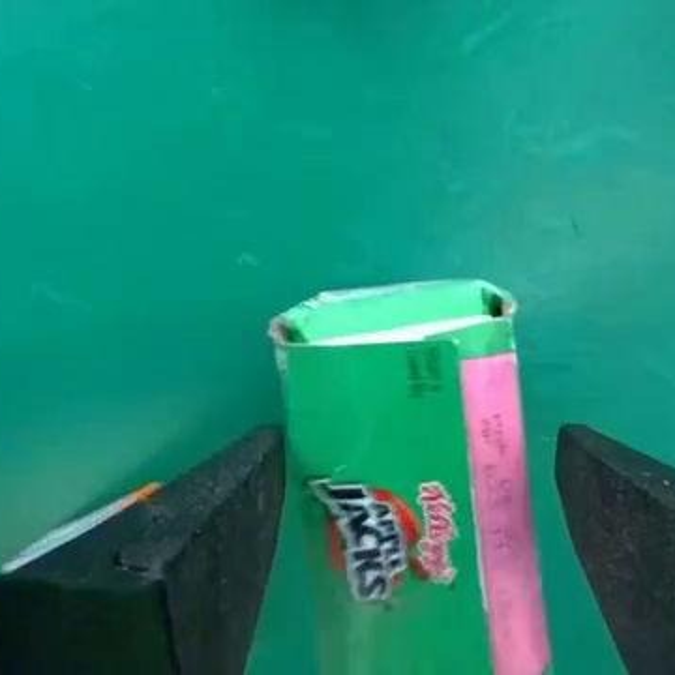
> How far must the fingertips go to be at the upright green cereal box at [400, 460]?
about 0.4 inches
